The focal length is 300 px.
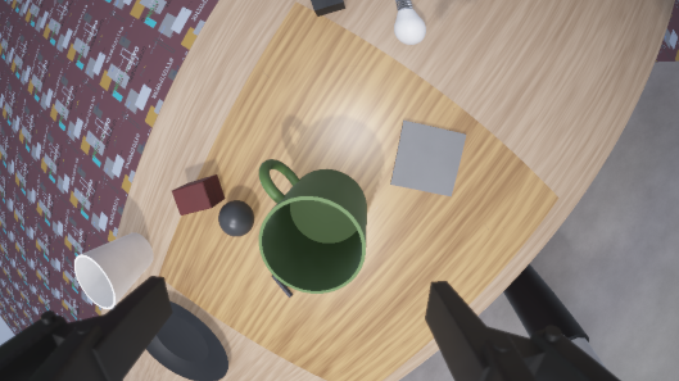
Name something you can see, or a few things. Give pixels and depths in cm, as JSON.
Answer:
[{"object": "bulb", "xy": [408, 22], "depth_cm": 25.5}, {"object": "tile", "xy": [428, 158], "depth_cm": 31.5}, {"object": "cup", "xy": [116, 266], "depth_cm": 30.7}, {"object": "ball", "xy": [236, 218], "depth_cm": 31.7}, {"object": "plate", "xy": [189, 348], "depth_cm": 43.9}, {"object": "block", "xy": [198, 195], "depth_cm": 31.7}]

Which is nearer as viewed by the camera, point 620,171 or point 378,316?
point 378,316

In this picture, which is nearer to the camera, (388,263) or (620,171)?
(388,263)

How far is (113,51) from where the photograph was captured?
1.00 meters

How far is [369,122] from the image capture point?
1.036 feet

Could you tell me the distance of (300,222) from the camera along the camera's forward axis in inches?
13.77

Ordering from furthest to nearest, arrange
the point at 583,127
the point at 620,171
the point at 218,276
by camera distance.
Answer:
1. the point at 620,171
2. the point at 218,276
3. the point at 583,127

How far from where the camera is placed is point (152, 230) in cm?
38.2

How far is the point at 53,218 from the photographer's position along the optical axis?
51.42 inches

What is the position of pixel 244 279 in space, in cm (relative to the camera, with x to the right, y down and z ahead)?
(-12.8, 12.0, 38.5)

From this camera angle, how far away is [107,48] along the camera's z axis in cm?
99.8

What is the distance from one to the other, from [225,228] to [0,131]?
2561 millimetres

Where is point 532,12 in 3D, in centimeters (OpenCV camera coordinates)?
(22.4, -20.4, 26.0)

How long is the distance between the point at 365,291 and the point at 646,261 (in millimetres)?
495

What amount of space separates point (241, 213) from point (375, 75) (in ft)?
0.68

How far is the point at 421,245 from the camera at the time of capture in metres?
0.35

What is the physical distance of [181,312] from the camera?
0.40 m

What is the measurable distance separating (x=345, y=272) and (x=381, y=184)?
0.363 feet
